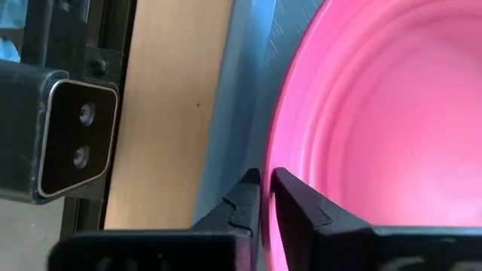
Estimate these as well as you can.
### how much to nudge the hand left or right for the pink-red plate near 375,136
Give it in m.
Looks like 0.056m to the right.

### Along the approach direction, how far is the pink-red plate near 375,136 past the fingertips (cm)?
Roughly 2.0cm ahead of the tips.

